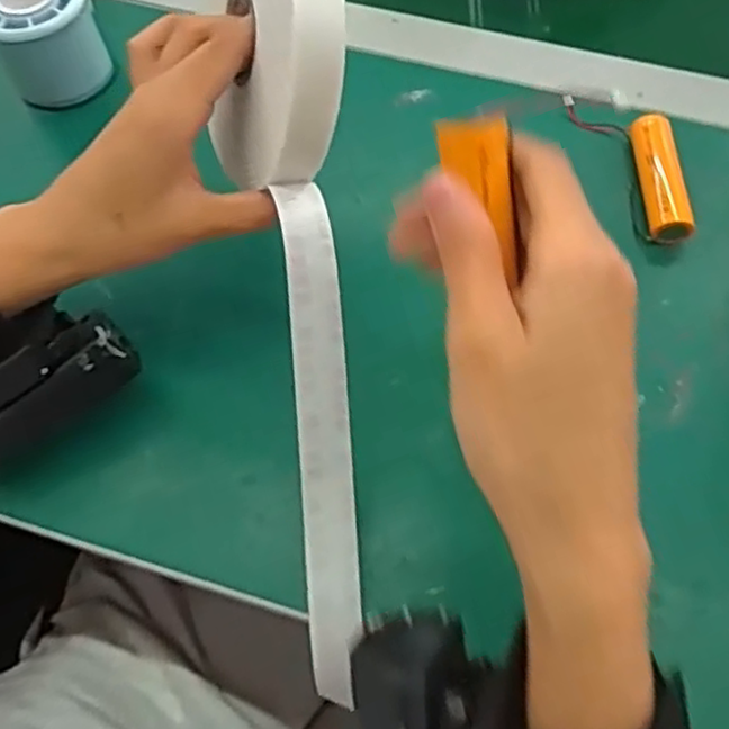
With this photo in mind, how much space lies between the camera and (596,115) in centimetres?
41.0

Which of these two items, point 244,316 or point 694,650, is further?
point 244,316

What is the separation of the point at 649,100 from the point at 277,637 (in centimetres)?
41.4

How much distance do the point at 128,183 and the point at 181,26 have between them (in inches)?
2.86

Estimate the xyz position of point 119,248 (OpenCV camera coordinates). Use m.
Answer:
(-0.094, -0.049, 0.309)

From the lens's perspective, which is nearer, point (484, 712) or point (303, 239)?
point (484, 712)

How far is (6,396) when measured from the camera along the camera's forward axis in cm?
32.2

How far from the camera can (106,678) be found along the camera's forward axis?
0.476 metres

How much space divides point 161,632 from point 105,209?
0.933 feet

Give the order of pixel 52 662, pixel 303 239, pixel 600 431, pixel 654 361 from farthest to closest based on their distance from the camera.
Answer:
pixel 52 662
pixel 654 361
pixel 303 239
pixel 600 431

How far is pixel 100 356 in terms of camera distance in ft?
1.073

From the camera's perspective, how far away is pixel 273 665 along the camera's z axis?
0.548 meters

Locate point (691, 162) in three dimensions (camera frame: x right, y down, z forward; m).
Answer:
(0.182, -0.111, 0.393)

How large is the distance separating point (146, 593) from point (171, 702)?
0.070 metres

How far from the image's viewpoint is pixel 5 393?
1.055ft

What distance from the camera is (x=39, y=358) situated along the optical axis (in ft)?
1.040

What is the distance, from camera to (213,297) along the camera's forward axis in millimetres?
396

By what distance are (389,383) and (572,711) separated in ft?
0.556

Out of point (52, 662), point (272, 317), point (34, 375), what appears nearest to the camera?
point (34, 375)

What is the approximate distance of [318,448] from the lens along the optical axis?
12.05 inches

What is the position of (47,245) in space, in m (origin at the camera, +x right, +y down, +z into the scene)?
(-0.120, -0.049, 0.307)

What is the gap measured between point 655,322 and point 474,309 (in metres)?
0.186
